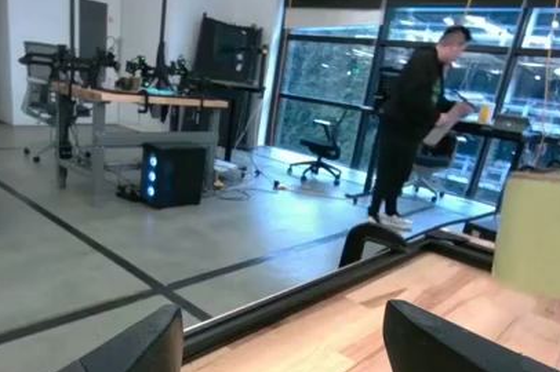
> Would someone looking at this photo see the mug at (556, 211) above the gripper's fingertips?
Yep.
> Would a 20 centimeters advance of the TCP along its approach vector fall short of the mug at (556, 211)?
Yep.
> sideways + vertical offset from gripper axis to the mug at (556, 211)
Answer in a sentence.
It's 30.1 centimeters right and 6.3 centimeters down.
